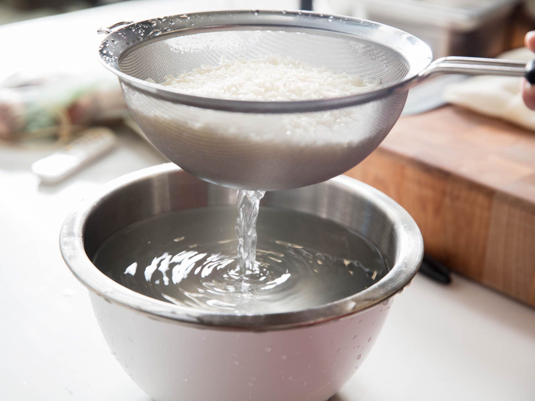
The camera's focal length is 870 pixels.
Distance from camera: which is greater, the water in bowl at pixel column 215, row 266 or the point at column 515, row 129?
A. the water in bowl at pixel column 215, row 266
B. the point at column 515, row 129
B
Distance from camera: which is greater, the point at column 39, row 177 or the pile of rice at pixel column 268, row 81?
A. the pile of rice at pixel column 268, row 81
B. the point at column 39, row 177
B
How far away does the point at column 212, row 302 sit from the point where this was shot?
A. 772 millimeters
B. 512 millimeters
B
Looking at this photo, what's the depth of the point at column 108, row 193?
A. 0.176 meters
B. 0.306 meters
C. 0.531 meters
C
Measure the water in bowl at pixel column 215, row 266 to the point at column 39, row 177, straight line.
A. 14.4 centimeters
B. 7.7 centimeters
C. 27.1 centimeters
C
